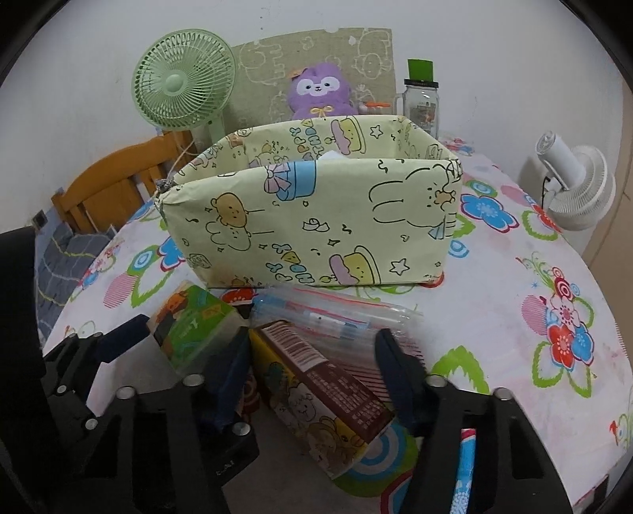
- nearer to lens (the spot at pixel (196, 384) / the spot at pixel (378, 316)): the spot at pixel (196, 384)
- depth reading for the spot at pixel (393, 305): 6.5 inches
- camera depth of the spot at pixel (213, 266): 6.7 inches
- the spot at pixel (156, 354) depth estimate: 6.2 inches
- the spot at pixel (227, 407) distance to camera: 2.9 inches
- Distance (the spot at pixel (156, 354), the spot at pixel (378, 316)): 6.8 inches
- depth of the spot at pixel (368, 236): 5.5 inches
